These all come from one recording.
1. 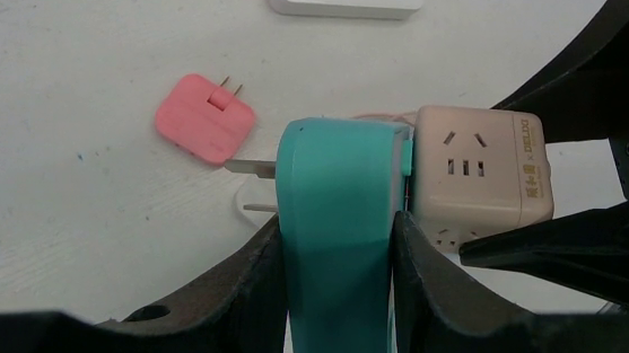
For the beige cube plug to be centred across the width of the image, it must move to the left.
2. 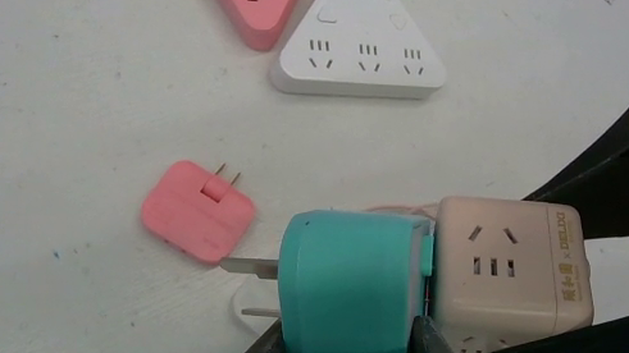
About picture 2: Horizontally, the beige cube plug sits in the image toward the right.
